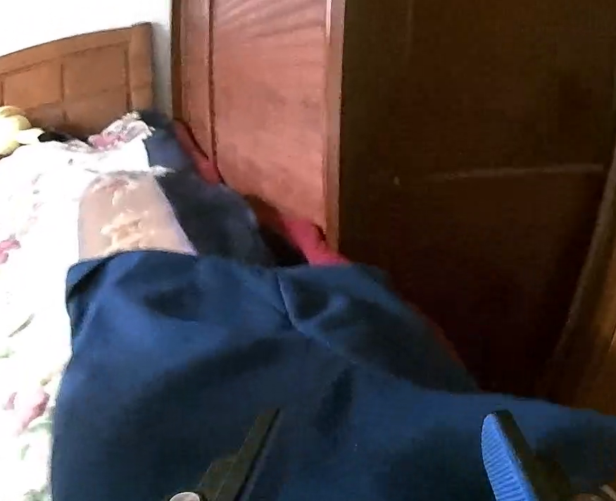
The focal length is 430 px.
Q1. How far away from the viewer does the surface at (105, 29) sit?
(A) 1.69 m
(B) 3.19 m
(C) 0.90 m
(D) 0.48 m
A1. A

Q2. How far away from the viewer does the surface at (173, 49) sit?
(A) 1.05 m
(B) 1.49 m
A2. B

Q3. How far away from the viewer does the surface at (505, 187) sit?
(A) 0.86 m
(B) 0.54 m
A3. B

